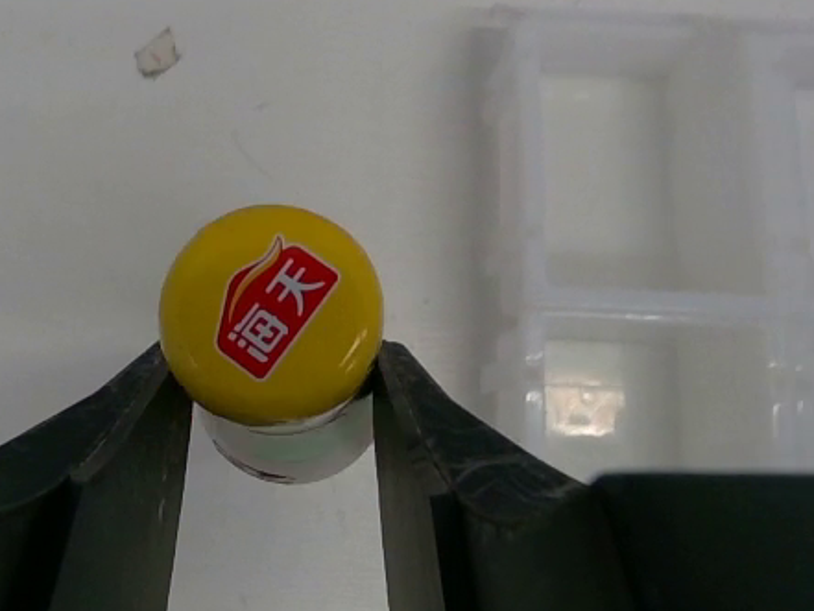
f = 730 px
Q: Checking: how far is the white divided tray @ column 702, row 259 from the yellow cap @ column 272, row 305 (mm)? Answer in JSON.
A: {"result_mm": 339}
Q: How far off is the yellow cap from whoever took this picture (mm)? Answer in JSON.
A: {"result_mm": 114}
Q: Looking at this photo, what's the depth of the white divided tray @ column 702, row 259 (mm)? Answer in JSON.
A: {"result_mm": 378}
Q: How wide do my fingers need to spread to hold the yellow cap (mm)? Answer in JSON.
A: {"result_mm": 36}
